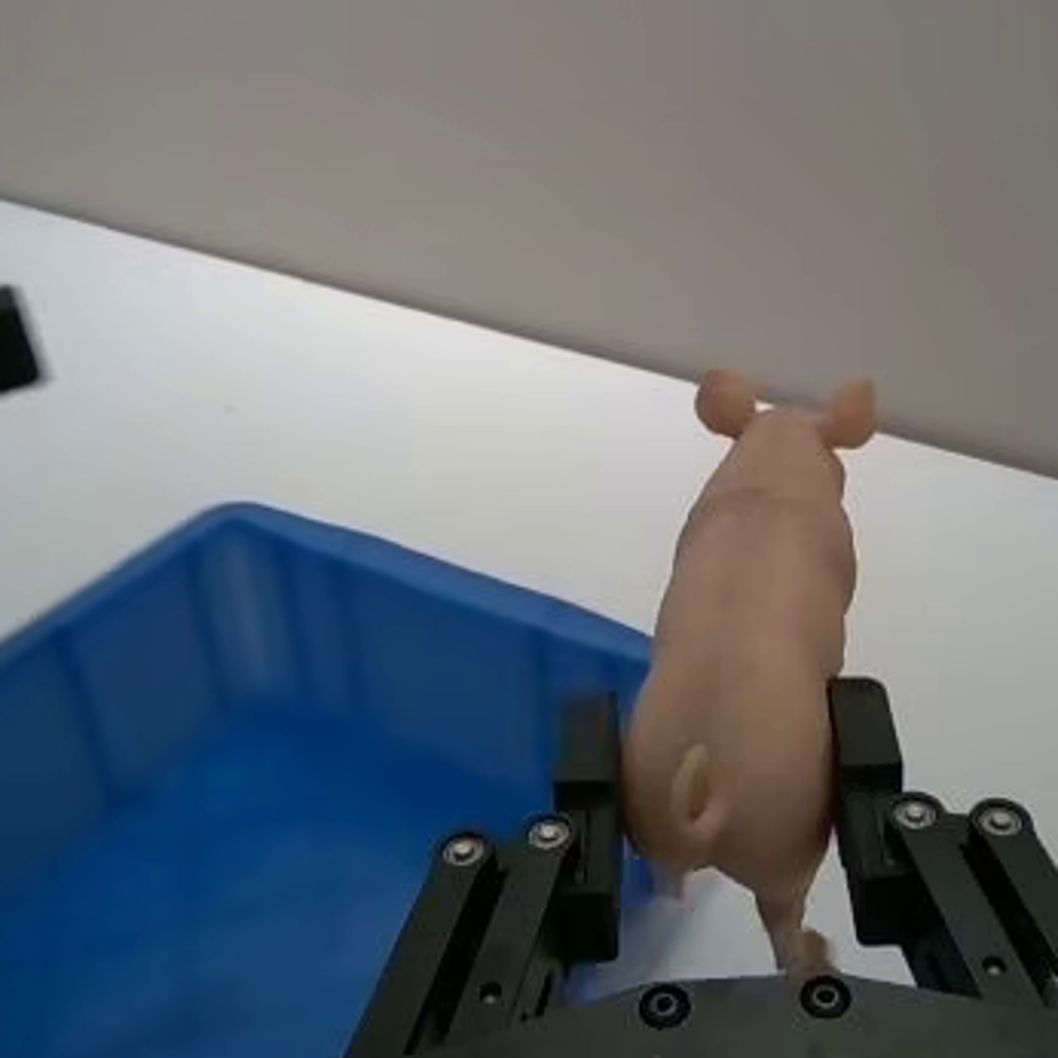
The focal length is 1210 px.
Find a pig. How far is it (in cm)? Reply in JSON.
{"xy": [732, 772], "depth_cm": 15.3}
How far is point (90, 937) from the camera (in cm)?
32.0
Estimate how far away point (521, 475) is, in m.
0.534
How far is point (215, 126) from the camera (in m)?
0.695
